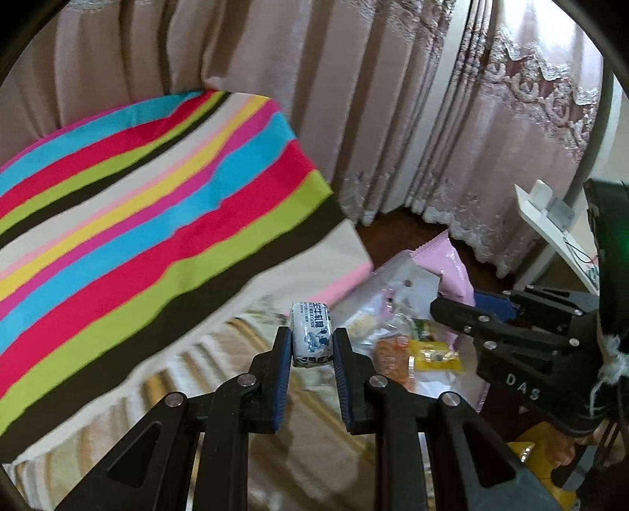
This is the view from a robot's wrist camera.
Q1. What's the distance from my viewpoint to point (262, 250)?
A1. 30.6 cm

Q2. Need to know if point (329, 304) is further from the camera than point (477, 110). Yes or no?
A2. No

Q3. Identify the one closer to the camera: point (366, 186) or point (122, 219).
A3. Point (122, 219)

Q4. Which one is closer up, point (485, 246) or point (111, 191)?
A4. Point (111, 191)

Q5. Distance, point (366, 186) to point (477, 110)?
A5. 92.5 cm

